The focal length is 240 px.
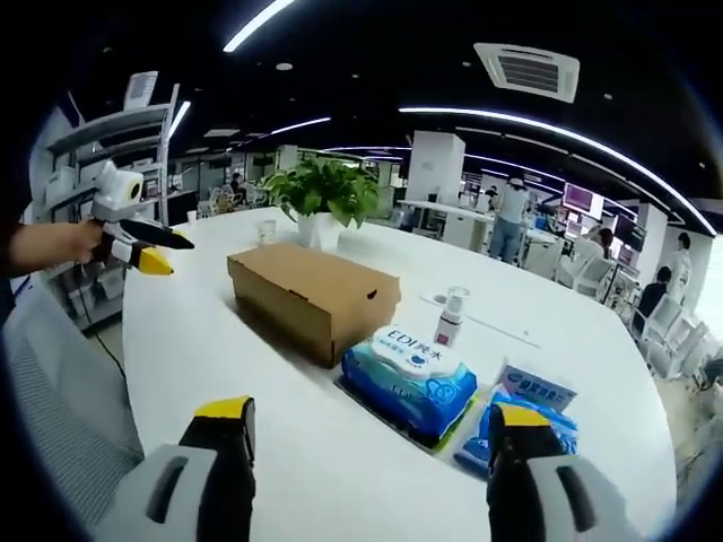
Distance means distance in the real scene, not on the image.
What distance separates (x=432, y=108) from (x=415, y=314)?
173.75 inches

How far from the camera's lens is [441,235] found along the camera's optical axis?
429.8 cm

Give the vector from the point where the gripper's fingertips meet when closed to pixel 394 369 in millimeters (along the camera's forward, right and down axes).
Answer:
(111, 13, 25)

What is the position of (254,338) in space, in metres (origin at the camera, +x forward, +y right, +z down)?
(0.342, -0.186, 0.073)

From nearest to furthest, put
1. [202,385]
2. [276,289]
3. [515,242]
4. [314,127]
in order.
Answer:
[202,385] < [276,289] < [515,242] < [314,127]

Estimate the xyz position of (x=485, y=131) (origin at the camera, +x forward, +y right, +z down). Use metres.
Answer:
(4.007, 2.544, -3.620)

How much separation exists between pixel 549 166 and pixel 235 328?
274.58 inches

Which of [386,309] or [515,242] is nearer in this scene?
[386,309]

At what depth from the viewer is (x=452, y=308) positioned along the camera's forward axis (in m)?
0.293

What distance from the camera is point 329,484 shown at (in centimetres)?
16.5

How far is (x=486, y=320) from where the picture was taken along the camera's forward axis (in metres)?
0.469

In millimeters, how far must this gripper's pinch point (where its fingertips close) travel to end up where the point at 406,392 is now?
113

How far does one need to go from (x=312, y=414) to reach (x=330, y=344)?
89 mm

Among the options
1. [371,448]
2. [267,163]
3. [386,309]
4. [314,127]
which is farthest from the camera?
[267,163]

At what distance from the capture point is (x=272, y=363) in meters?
0.302

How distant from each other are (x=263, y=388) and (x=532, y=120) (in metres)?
4.506

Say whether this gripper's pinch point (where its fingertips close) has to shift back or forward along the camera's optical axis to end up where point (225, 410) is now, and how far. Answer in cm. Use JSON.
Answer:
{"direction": "back", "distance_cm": 4.7}

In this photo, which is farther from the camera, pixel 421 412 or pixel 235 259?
pixel 235 259

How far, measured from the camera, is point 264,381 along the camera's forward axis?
0.270 m

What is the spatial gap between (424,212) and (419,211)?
0.090 m

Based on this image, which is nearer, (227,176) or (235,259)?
(235,259)

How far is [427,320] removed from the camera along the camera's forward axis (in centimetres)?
44.7

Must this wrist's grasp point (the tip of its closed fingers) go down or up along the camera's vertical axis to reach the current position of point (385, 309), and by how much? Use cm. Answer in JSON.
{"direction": "up", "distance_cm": 2.8}

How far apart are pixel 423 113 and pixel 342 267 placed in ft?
16.550

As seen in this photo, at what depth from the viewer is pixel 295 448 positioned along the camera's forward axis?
0.641ft

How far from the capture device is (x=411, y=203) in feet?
11.958

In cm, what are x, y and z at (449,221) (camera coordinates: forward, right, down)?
(311.2, 107.9, -98.7)
